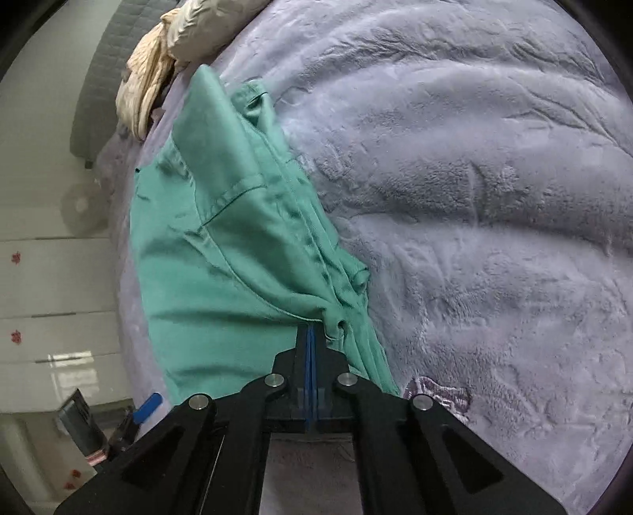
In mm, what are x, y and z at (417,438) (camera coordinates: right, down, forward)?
(30, 47, 52)

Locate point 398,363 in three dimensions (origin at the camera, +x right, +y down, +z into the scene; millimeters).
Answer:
(47, 51, 120)

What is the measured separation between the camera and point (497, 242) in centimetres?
8.5

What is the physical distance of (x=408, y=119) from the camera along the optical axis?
0.103 m

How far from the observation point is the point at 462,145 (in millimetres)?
86

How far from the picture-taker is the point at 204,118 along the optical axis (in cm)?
14.5

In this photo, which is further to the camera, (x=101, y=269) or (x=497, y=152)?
(x=101, y=269)

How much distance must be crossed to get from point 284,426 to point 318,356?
3.6 centimetres

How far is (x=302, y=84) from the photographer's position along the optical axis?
0.496 feet

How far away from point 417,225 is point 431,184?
0.022 m

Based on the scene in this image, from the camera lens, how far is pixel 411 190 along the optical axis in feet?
0.358

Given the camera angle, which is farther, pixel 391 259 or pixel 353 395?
pixel 391 259

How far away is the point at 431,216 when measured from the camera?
0.346ft

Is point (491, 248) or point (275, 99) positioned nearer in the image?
point (491, 248)

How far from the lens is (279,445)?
0.523 ft

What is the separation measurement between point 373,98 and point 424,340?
138 millimetres

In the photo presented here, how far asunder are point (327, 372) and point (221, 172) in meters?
0.139

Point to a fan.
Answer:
(81, 205)
